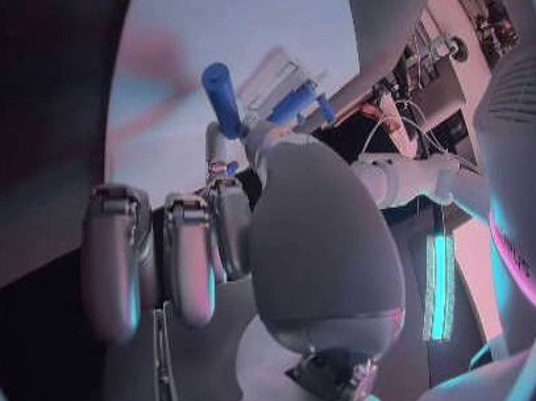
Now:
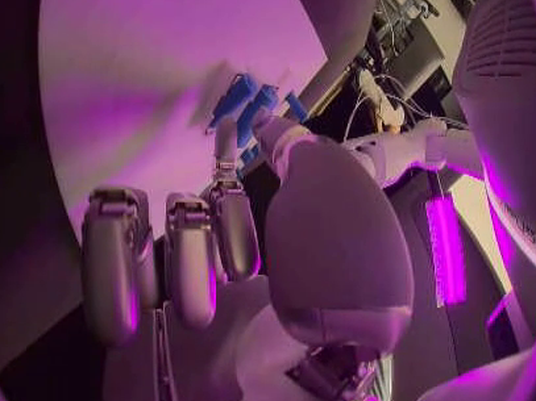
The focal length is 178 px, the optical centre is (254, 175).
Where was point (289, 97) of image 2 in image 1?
[320, 98]
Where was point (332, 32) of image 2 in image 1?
[370, 47]
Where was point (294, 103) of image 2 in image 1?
[324, 104]
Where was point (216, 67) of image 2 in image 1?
[274, 49]
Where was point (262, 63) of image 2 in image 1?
[308, 59]
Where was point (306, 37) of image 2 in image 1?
[348, 46]
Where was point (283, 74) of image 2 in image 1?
[321, 74]
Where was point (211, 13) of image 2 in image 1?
[285, 0]
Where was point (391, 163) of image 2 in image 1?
[403, 185]
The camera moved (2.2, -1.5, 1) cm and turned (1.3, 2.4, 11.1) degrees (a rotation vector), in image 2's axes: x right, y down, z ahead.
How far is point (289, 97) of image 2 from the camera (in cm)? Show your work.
Match in image 1: (320, 98)
Lens distortion: too large to triangulate
Depth by eye: about 26.7 cm
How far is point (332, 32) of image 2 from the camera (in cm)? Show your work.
Match in image 1: (370, 47)
Lens distortion: too large to triangulate
Depth by eye: about 22.2 cm
